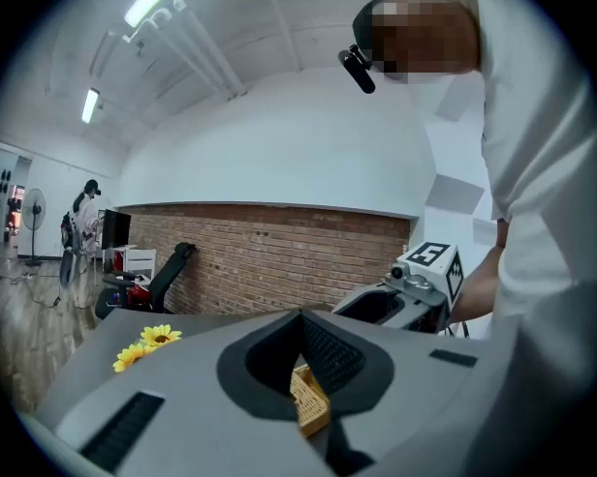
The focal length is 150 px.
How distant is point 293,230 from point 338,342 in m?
1.053

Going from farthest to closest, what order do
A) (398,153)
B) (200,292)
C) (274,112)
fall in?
(200,292), (274,112), (398,153)

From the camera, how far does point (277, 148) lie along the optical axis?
3.436ft

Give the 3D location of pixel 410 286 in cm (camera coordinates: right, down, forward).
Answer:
(15.2, 6.6, 16.6)

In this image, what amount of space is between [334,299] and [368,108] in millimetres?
1555

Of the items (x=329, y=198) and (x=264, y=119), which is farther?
(x=264, y=119)

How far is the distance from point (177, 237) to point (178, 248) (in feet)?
0.905

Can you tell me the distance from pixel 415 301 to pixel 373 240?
916 millimetres

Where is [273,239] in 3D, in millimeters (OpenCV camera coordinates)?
(-195, 8, 1145)

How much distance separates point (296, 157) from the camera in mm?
1004

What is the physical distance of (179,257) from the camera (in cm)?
116.1

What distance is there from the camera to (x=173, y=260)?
3.851 ft

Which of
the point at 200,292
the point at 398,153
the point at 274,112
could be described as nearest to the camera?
the point at 398,153

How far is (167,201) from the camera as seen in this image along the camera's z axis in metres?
1.345

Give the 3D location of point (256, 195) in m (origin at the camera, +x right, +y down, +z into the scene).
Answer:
(-0.316, -0.321, 1.052)

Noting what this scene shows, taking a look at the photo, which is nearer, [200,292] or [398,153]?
[398,153]

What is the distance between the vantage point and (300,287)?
1.069m

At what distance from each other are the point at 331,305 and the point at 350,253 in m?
0.394

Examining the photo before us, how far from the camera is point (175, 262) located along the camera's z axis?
1131 millimetres

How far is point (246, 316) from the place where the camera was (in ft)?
2.189

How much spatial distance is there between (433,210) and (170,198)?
7.905 ft

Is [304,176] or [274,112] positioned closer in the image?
[304,176]

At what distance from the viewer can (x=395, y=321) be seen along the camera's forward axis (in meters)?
0.128
